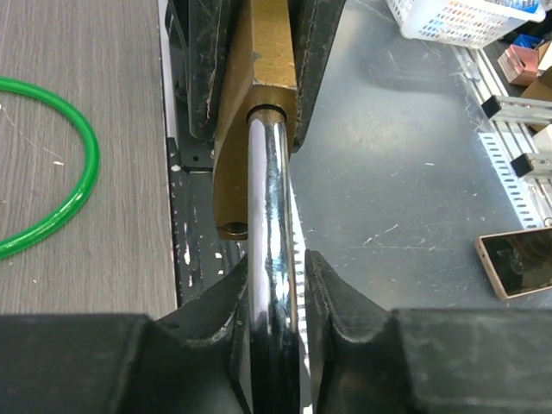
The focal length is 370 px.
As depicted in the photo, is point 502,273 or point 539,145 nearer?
point 502,273

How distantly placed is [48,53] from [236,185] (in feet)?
1.346

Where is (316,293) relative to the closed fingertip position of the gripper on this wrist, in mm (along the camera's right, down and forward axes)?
(8, 3, -56)

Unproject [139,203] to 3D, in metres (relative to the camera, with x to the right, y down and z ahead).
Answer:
(-0.128, -0.004, 0.354)

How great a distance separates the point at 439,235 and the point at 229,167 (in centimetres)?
41.5

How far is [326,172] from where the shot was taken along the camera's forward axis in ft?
1.438

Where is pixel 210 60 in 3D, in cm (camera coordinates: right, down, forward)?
(-1.5, -3.5, 8.9)

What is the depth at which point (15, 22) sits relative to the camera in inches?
15.90

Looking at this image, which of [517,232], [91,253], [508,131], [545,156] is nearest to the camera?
[91,253]

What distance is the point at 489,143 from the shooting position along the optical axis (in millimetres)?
566

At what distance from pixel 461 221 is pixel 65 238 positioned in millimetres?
443

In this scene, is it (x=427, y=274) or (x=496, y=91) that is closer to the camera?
(x=427, y=274)

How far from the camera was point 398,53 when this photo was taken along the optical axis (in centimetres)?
60.1

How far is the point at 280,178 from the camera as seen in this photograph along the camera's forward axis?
71 mm

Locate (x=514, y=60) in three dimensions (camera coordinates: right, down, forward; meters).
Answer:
(1.538, -0.943, 2.326)

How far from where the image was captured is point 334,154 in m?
0.454

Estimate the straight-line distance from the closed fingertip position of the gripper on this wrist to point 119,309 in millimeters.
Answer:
216

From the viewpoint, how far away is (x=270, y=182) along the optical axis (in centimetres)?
7.0

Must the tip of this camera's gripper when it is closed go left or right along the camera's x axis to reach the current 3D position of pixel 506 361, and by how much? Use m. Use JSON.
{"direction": "right", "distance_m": 0.017}

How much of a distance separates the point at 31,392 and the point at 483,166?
0.606 metres

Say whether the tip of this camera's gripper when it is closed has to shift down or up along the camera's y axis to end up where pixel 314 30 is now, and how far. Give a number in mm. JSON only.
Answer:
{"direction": "up", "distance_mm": 61}

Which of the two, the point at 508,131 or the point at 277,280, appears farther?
the point at 508,131

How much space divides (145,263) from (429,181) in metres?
0.363

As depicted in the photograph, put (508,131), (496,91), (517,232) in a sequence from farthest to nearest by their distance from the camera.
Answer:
(496,91), (508,131), (517,232)

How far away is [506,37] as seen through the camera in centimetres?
260.1

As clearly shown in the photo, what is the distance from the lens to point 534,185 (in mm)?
554

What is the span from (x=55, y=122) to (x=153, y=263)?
0.171m
